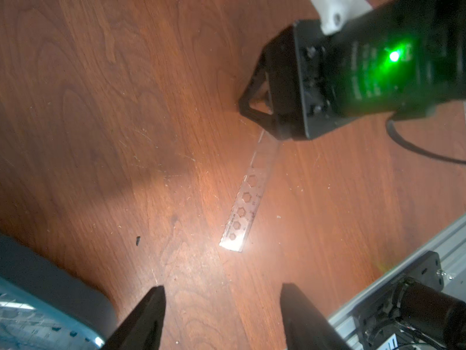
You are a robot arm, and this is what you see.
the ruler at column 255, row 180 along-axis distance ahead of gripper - 15 centimeters
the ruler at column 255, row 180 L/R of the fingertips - right
